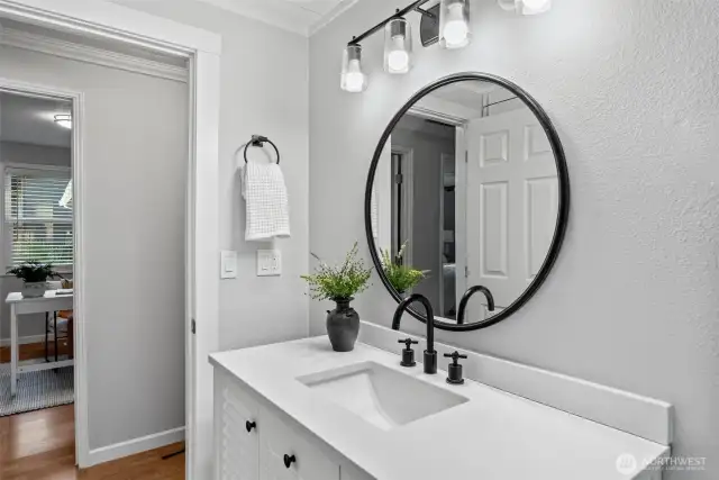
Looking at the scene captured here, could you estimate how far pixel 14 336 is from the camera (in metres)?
3.43

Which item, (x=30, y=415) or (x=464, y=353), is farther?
(x=30, y=415)

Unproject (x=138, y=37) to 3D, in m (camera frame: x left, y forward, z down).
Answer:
(0.85, 1.65, -0.78)

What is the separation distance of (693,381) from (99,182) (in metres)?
2.70

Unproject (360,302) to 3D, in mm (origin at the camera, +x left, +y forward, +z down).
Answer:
(-2, 1772, 258)

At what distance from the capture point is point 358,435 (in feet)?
2.97

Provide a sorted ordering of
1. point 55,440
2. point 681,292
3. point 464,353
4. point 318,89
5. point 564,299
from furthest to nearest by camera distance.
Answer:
point 55,440, point 318,89, point 464,353, point 564,299, point 681,292

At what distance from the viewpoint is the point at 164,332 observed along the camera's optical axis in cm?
262

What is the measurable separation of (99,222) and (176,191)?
1.52 ft

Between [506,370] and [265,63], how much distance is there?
1.62 m

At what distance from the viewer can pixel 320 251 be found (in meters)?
2.01

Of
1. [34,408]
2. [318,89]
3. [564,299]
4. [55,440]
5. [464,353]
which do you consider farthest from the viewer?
[34,408]

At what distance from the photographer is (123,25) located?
5.30 feet

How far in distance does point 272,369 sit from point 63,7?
144cm

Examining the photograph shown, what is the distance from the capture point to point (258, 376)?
130cm

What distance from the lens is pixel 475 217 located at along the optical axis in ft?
4.32

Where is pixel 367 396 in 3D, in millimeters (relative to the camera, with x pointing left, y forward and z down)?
(-27, 1405, 509)

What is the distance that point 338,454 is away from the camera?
33.6 inches

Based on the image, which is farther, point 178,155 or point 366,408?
point 178,155

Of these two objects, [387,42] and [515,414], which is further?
[387,42]

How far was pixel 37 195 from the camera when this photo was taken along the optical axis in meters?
5.23

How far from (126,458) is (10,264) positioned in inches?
152

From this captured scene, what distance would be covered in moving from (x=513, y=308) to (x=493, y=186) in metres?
0.36
